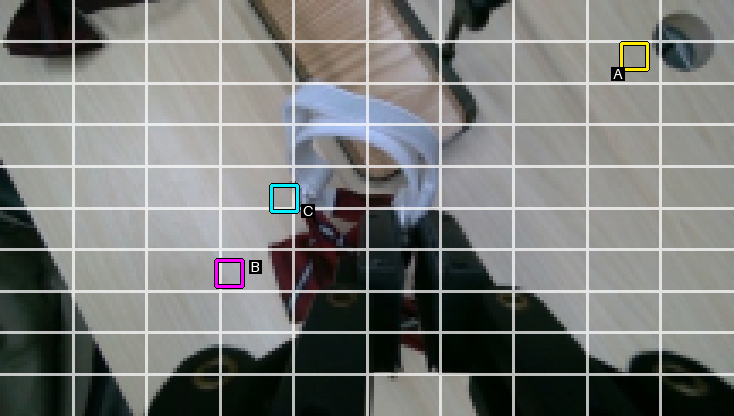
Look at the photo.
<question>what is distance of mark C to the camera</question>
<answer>11.4 inches</answer>
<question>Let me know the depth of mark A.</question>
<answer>12.0 inches</answer>
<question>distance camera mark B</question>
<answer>11.2 inches</answer>
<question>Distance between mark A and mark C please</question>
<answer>12.0 inches</answer>
